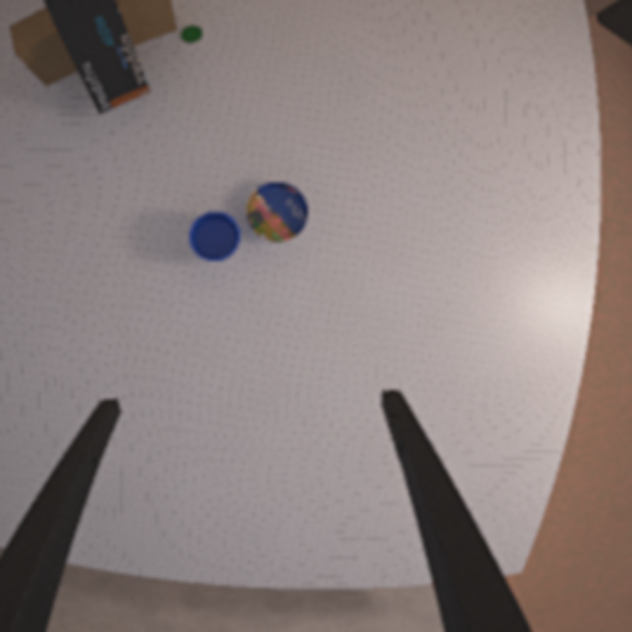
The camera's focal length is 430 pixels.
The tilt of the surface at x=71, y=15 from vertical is 33°.
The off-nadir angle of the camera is 11°.
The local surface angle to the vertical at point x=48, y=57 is 0°.
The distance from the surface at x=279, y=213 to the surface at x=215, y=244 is 2.3 in.
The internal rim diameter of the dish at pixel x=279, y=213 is 1.9 in.
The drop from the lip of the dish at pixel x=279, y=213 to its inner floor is 0.3 in.
